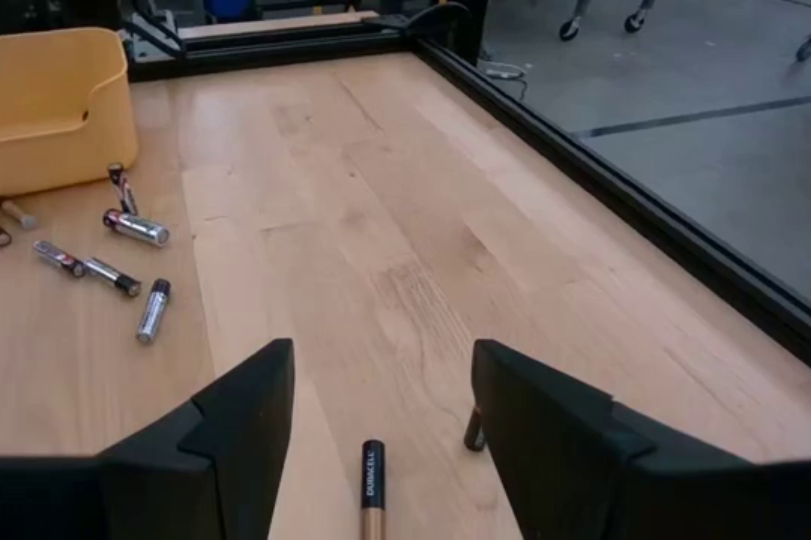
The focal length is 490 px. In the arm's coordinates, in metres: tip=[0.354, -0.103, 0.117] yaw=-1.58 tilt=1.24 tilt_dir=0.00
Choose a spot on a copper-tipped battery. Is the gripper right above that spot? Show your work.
Copper-tipped battery: pixel (370, 488)
Going straight down, the gripper lands: below the picture
Gap right in the picture: about 0.000 m
Gap up in the picture: about 0.029 m
Picture right, in the arm's axes = (cos(yaw), sin(yaw)) = (cos(-1.58), sin(-1.58)) = (-0.009, -1.000)
Picture up, in the arm's axes = (-sin(yaw), cos(yaw)) = (1.000, -0.009)
Move = gap right * picture right + gap up * picture up = 0.000 * (-0.009, -1.000) + 0.029 * (1.000, -0.009) = (0.029, 0.000) m
Goal = tip + move = (0.354, -0.103) + (0.029, 0.000) = (0.383, -0.103) m
Distance to move = sqrt(0.029^2 + 0.000^2) = 0.029 m
Lined up (within 0.02 m)? 0.029 >= 0.02, so no
